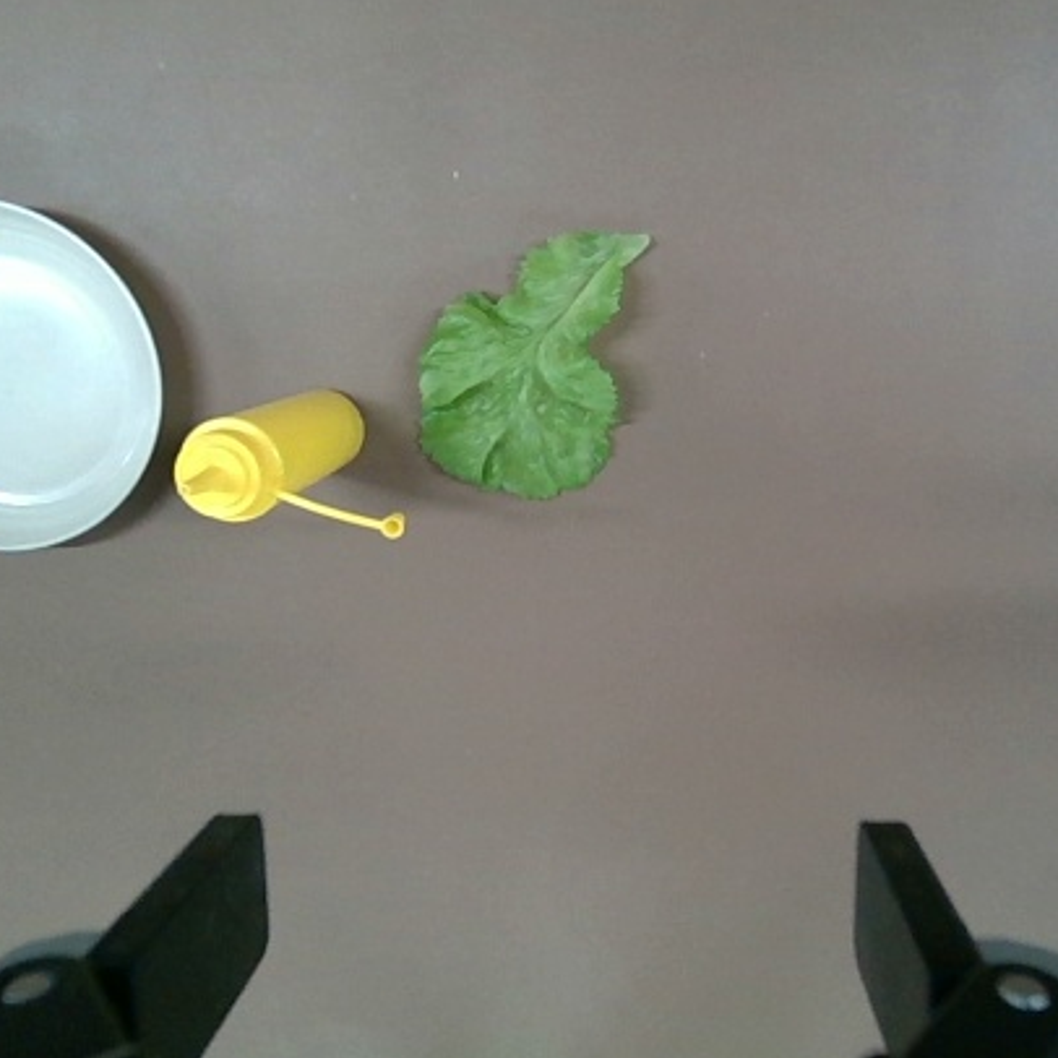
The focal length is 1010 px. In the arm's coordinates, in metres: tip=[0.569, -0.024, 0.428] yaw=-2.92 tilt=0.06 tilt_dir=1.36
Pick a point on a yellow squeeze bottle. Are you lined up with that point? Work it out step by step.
Yellow squeeze bottle: at (251, 459)
Going straight down, the gripper lands at: (630, 454)
Gap right in the image ≈ -0.162 m
Gap up in the image ≈ 0.021 m
Image right, in the arm's axes = (cos(yaw), sin(yaw)) = (cos(-2.92), sin(-2.92)) = (-0.976, -0.220)
Image up, in the arm's axes = (-sin(yaw), cos(yaw)) = (0.220, -0.976)
Move = gap right × image right + gap up × image up = -0.162 × (-0.976, -0.220) + 0.021 × (0.220, -0.976) = (0.163, 0.015) m
Goal = tip + move = (0.569, -0.024) + (0.163, 0.015) = (0.732, -0.009) m
Distance to move = √(0.163² + 0.015²) = 0.164 m
Lined up (within 0.02 m)? 0.164 ≥ 0.02, so no
